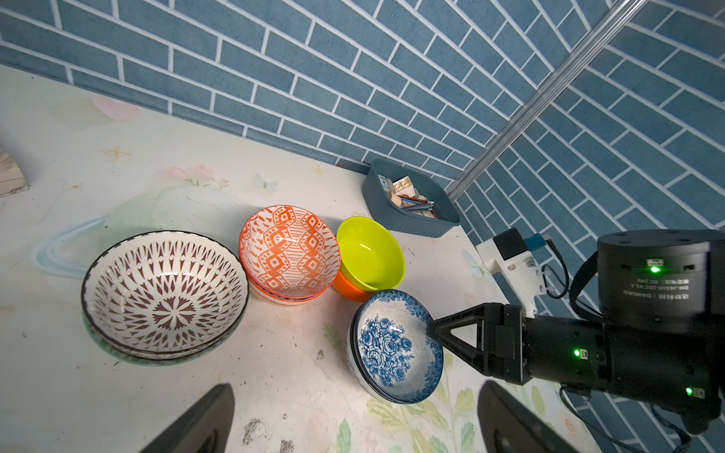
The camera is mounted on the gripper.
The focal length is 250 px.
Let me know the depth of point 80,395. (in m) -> 0.200 metres.
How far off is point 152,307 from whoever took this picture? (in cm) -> 23.7 centimetres.
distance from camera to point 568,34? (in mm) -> 560 millimetres.
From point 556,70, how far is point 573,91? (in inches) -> 2.8 inches.
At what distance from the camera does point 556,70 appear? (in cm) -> 61.2 centimetres.
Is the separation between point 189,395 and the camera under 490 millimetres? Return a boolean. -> True
